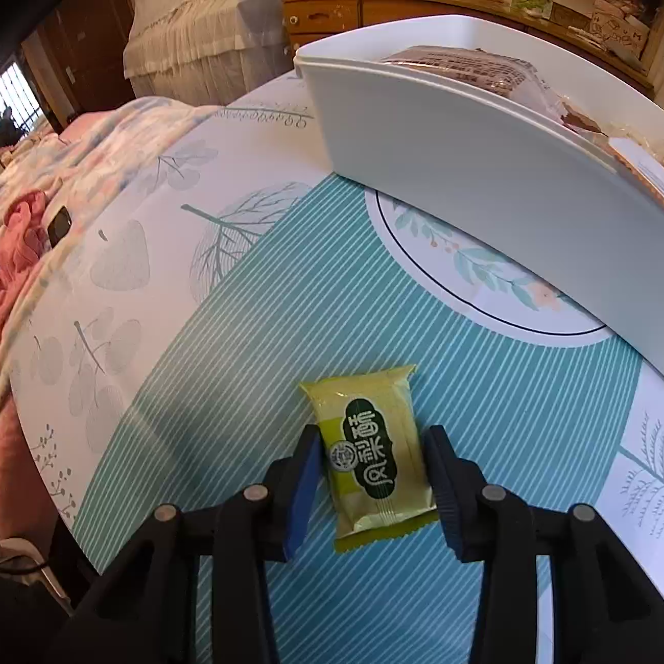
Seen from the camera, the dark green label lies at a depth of 12 centimeters.
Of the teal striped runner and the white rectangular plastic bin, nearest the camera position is the white rectangular plastic bin.
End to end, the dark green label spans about 4 centimeters.
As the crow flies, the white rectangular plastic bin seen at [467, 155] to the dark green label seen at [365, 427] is 12 centimeters.
